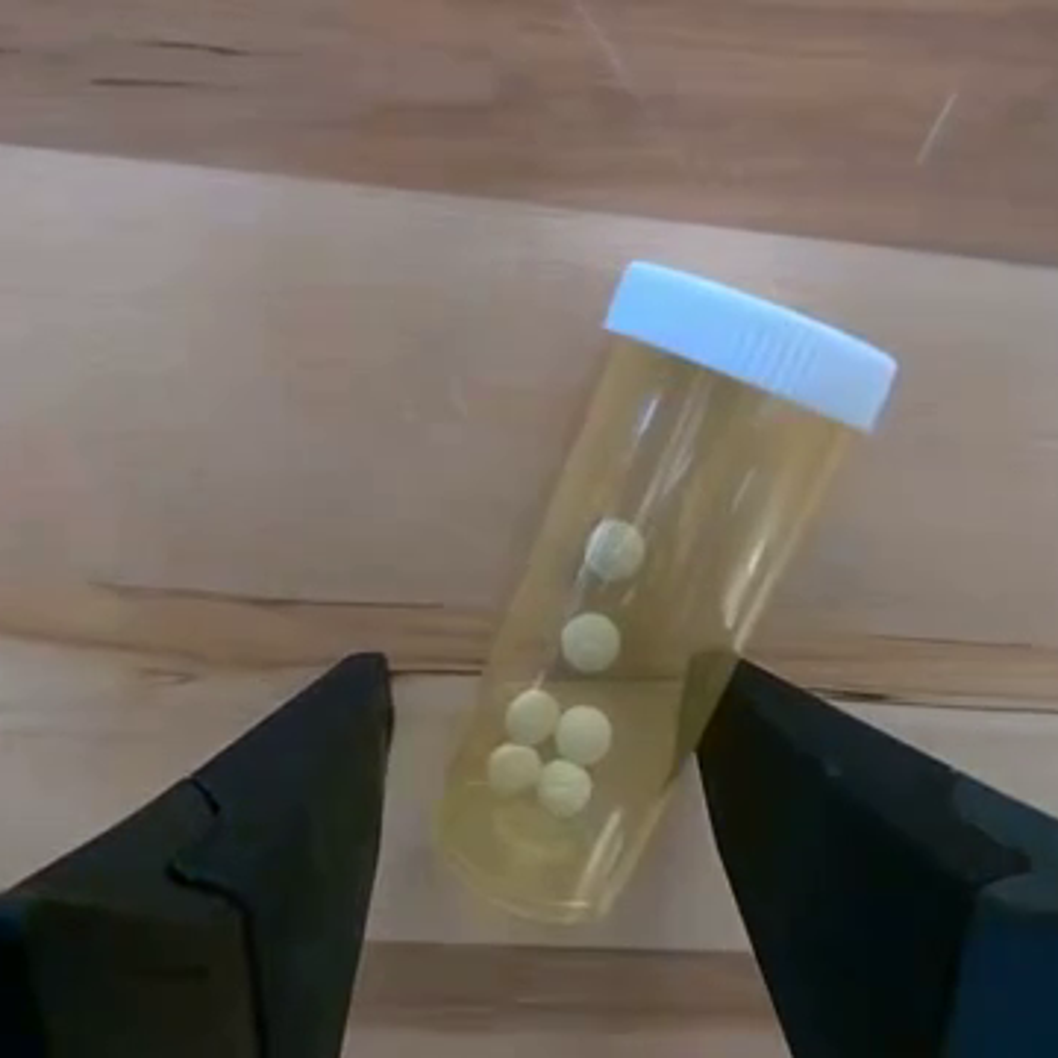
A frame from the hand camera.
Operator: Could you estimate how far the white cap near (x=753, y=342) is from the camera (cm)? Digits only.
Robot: 10
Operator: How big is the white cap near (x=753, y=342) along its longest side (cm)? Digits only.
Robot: 3
